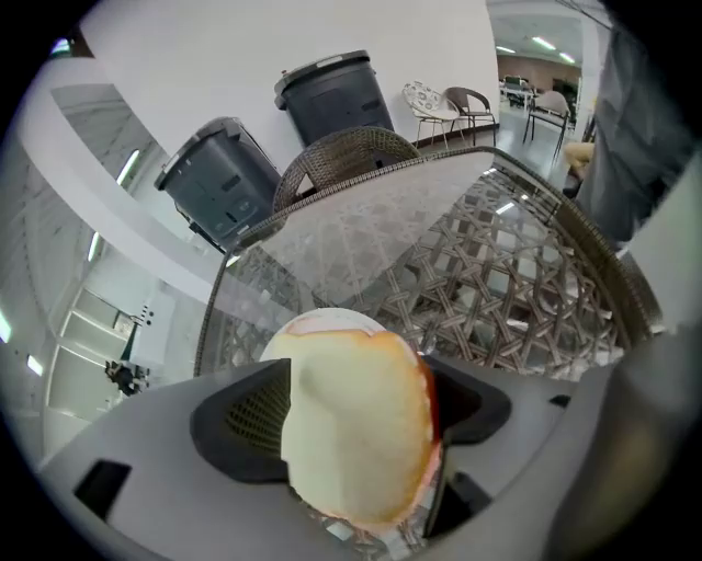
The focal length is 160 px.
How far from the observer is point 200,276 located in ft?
3.053

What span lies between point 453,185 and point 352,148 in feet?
1.660

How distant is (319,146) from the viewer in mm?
542

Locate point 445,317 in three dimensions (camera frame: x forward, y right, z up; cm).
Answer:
(14.3, 8.7, -3.6)

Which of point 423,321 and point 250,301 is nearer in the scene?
point 423,321

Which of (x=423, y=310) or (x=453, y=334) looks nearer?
(x=453, y=334)

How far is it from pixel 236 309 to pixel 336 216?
0.230 metres

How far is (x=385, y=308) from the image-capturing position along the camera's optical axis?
170 mm

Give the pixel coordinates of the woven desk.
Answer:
(514, 275)

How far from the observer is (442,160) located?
25.3 cm

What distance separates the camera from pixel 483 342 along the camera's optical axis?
11.9 cm

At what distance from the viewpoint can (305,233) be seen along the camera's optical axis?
0.892 feet

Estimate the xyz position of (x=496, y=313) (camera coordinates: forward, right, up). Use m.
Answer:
(0.125, 0.133, -0.032)

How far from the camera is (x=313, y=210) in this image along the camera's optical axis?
0.297 m

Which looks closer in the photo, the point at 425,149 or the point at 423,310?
the point at 423,310

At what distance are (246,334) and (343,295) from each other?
0.159m

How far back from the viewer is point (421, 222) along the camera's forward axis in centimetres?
20.6

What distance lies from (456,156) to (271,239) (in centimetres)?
40.3

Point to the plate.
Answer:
[329, 318]
